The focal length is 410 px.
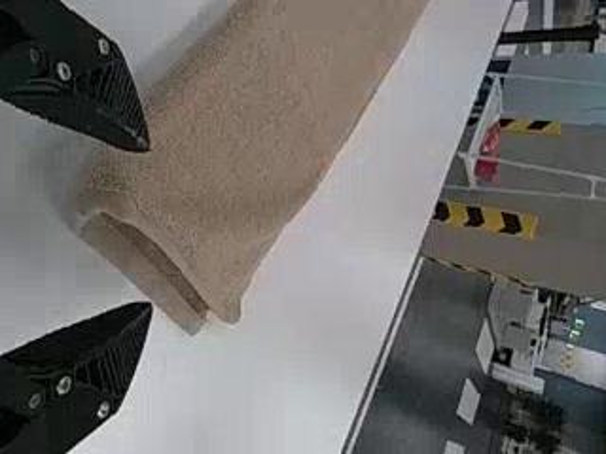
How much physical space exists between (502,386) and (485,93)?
866.9cm

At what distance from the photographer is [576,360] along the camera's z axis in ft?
37.380

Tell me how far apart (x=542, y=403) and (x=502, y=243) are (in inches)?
478.97

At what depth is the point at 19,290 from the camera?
205 mm

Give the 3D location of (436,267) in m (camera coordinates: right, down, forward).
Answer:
(1.194, 0.365, 3.682)

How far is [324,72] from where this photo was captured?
36.2cm

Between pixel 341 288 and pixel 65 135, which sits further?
pixel 341 288

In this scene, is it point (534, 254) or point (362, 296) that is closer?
point (362, 296)

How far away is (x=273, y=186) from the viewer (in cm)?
32.7

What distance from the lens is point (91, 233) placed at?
221mm

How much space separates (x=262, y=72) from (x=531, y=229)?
2.194 m

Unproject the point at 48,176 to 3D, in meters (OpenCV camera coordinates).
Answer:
(-0.128, -0.025, 0.205)

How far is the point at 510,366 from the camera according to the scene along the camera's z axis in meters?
8.204

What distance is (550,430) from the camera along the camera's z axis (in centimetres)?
1160.7

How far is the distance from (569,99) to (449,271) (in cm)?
213.0

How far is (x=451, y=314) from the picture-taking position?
4465 mm

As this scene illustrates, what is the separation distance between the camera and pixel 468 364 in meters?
5.824

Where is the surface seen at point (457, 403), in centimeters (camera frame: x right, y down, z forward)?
(215.0, 246.9, 571.4)

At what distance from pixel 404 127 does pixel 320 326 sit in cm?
27.9

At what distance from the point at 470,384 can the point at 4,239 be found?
7099mm

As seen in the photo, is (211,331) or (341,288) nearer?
(211,331)

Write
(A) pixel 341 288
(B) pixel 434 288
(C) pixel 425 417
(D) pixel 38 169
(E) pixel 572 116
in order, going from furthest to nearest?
(C) pixel 425 417 > (B) pixel 434 288 > (E) pixel 572 116 > (A) pixel 341 288 > (D) pixel 38 169

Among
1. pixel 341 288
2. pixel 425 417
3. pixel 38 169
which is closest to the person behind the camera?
pixel 38 169
